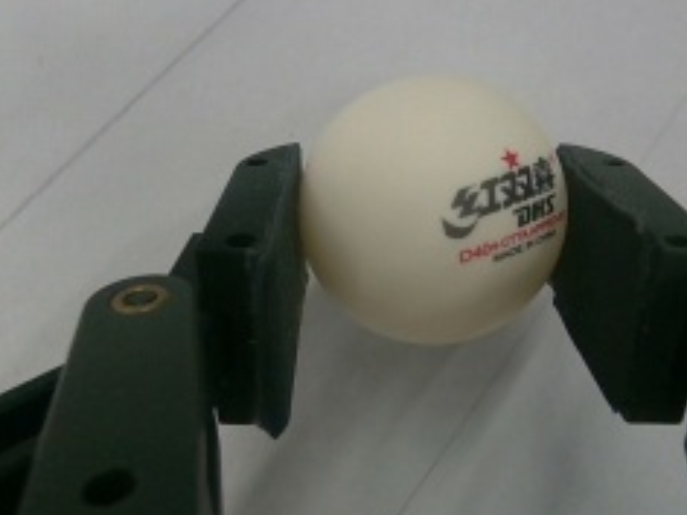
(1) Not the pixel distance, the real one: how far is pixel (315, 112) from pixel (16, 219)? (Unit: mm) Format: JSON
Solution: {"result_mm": 62}
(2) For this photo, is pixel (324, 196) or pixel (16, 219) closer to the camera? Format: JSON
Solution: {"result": "pixel (324, 196)"}
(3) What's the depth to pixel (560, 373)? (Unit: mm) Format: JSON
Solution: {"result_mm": 116}
